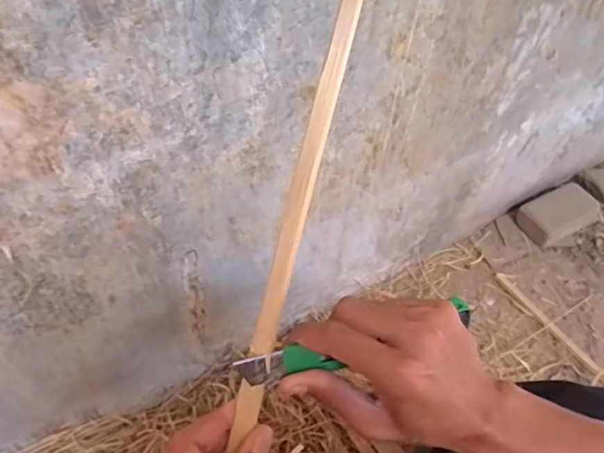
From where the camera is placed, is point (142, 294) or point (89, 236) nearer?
point (89, 236)

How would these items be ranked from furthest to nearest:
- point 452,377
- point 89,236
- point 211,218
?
point 211,218, point 89,236, point 452,377

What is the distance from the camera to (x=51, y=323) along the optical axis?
68.8 centimetres

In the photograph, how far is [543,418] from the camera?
1.189 ft

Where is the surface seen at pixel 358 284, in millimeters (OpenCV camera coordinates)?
(119, 121, 1088)

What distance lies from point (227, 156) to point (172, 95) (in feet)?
0.401

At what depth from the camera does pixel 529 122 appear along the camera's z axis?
1036 millimetres

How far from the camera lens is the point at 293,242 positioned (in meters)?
0.325

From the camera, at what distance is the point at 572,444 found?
0.359m

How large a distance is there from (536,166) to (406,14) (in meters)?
0.731

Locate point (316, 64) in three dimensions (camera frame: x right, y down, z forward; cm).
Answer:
(1.8, -19.4, 61.7)

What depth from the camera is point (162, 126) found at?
573 mm

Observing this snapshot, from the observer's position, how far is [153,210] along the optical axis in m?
0.648

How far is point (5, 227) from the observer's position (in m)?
0.560

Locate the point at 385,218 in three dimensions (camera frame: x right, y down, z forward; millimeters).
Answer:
(159, -15, 981)

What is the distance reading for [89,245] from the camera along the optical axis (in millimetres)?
636

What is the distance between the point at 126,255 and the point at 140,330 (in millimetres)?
171

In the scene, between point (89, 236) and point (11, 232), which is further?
point (89, 236)

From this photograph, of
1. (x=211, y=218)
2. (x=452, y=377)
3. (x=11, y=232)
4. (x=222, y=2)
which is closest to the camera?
(x=452, y=377)

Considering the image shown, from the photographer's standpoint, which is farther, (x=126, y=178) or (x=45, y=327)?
(x=45, y=327)

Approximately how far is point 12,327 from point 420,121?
24.74 inches

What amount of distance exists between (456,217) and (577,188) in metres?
0.391

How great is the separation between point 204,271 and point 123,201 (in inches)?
8.07
